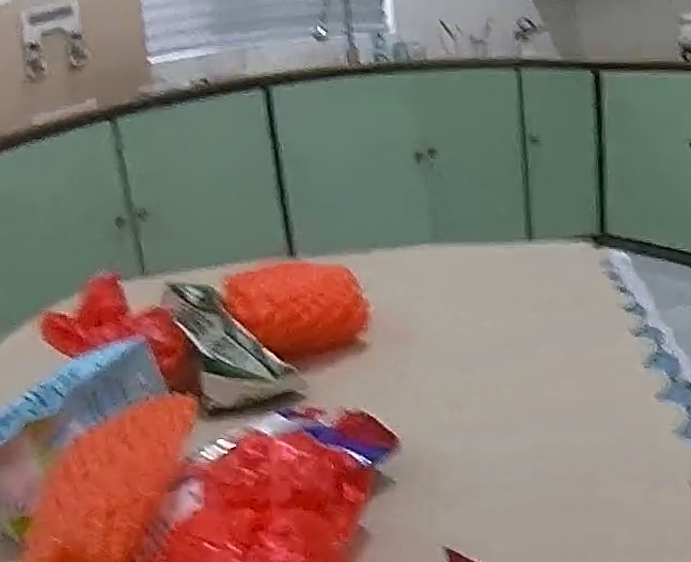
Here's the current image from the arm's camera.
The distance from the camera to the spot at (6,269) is 151 centimeters.
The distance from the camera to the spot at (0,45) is 158 centimeters.
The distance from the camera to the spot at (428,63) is 203 centimeters.
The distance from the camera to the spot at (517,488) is 22 centimeters.
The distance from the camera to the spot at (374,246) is 203 centimeters.
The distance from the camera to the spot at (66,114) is 170 centimeters.
